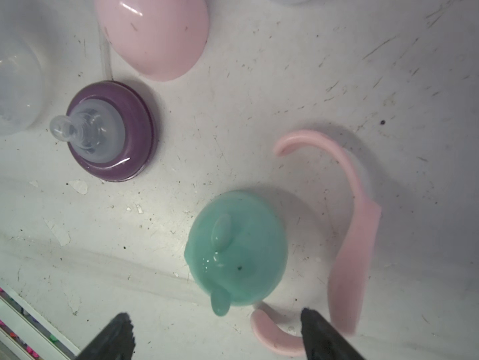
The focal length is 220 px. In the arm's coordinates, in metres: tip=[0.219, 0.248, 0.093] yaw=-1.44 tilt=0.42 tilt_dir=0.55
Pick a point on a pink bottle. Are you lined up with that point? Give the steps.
Pink bottle: pixel (155, 31)
Going straight down, the gripper lands at: (225, 290)
Offset right in the picture ≈ -0.041 m
Offset up in the picture ≈ 0.132 m
Picture right, in the arm's axes = (cos(yaw), sin(yaw)) = (cos(-1.44), sin(-1.44)) = (0.130, -0.991)
Picture up, in the arm's axes = (-sin(yaw), cos(yaw)) = (0.991, 0.130)
Move = offset right × picture right + offset up × picture up = -0.041 × (0.130, -0.991) + 0.132 × (0.991, 0.130) = (0.125, 0.058) m
New position = tip + move = (0.219, 0.248) + (0.125, 0.058) = (0.344, 0.306) m
Length of the move = √(0.125² + 0.058²) = 0.138 m
Lined up (within 0.02 m)? 0.138 ≥ 0.02, so no
